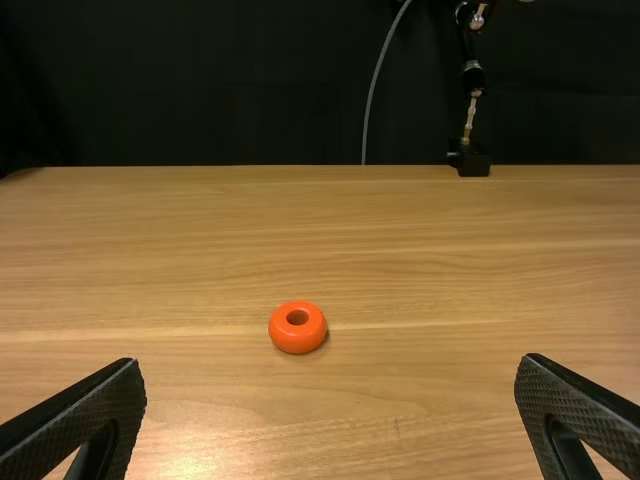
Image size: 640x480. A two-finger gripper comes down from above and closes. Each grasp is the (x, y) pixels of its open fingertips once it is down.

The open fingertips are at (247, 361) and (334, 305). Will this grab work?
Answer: Yes

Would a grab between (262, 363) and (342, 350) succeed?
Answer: No

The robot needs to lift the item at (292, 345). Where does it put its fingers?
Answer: [[255, 335], [338, 332]]

